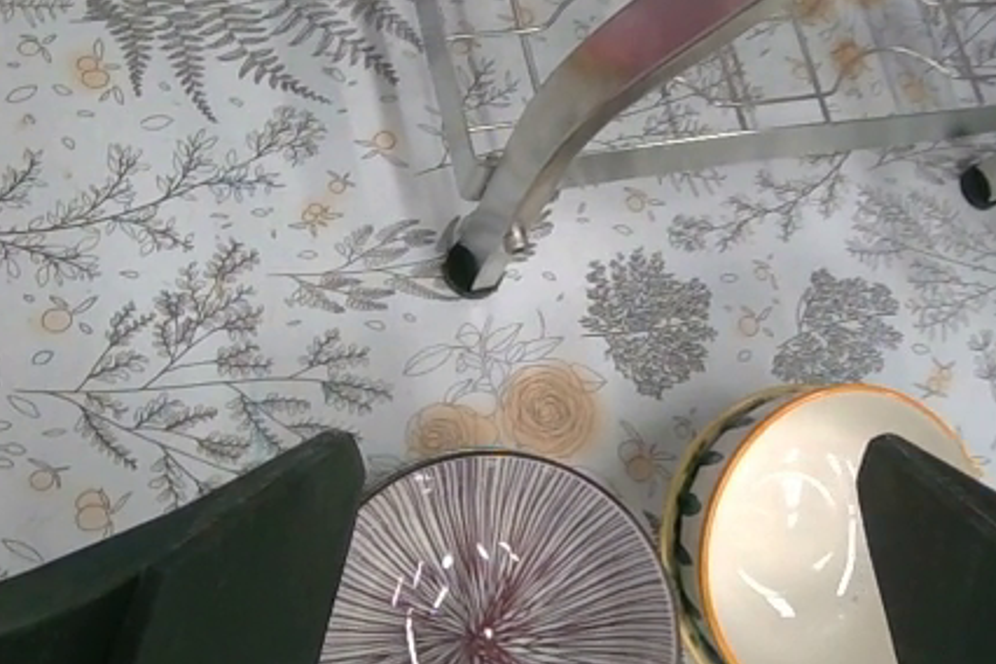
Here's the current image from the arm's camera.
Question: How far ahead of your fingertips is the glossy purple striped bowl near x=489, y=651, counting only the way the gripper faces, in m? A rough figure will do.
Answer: 0.03 m

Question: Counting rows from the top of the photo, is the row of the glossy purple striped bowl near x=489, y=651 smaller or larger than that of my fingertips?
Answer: larger

